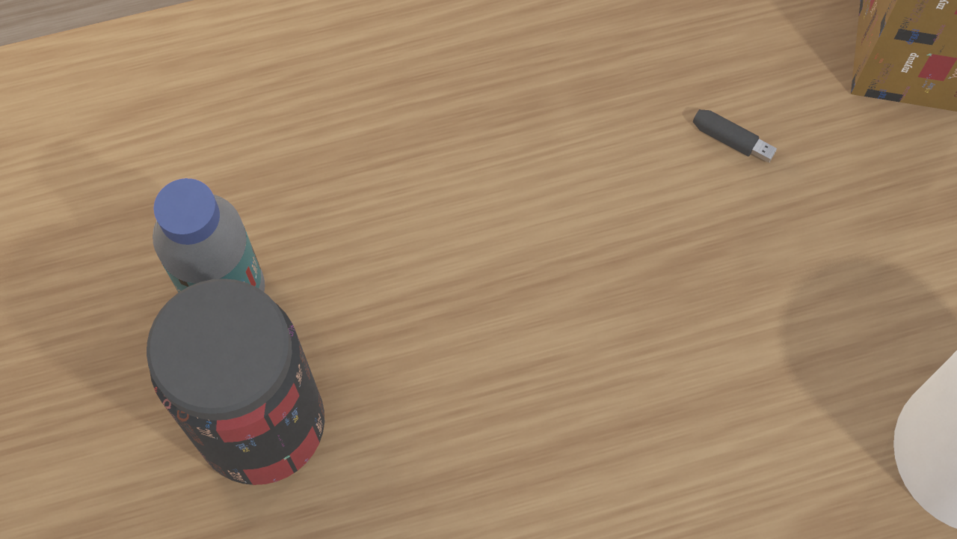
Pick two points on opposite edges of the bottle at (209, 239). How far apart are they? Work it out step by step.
Actual size ~ 4.5 cm
Edges: (160, 260), (243, 226)
Apparent size = sqrt((243 - 160)**2 + (260 - 226)**2) = 90 px
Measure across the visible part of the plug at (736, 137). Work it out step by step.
Actual size ~ 5.0 cm
Edges: (695, 115), (772, 156)
Apparent size = sqrt((772 - 695)**2 + (156 - 115)**2) = 87 px
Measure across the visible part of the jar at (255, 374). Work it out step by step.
Actual size ~ 6.7 cm
Edges: (167, 410), (304, 355)
Apparent size = sqrt((304 - 167)**2 + (410 - 355)**2) = 148 px
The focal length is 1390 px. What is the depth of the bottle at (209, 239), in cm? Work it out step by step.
Depth = focal length * actual size / apparent size = 1390 * 4.5 / 90 = 69.5 cm
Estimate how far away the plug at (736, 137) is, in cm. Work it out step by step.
Depth = focal length * actual size / apparent size = 1390 * 5.0 / 87 = 79.9 cm
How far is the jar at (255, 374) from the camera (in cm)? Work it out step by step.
Depth = focal length * actual size / apparent size = 1390 * 6.7 / 148 = 62.9 cm
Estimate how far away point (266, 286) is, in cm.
78.1
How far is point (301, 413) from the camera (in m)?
0.68
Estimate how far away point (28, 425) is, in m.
0.75
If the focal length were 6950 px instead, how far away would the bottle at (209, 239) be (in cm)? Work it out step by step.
Depth = focal length * actual size / apparent size = 6950 * 4.5 / 90 = 347.5 cm
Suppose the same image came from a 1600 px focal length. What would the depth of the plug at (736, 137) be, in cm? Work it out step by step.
Depth = focal length * actual size / apparent size = 1600 * 5.0 / 87 = 92.0 cm
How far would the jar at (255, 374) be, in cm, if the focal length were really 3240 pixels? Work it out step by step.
Depth = focal length * actual size / apparent size = 3240 * 6.7 / 148 = 146.7 cm
